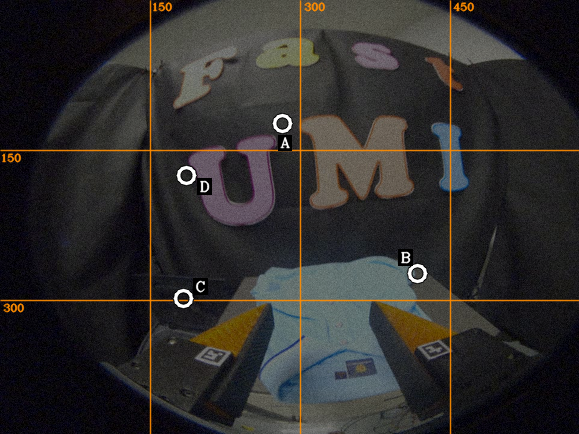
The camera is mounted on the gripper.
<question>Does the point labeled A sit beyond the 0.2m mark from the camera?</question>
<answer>yes</answer>
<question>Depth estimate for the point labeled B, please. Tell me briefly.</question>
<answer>Maybe 0.291m.</answer>
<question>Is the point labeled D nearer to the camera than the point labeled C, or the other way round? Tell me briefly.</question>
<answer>The point labeled C is nearer.</answer>
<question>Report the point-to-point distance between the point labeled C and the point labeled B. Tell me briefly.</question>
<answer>0.546m or so.</answer>
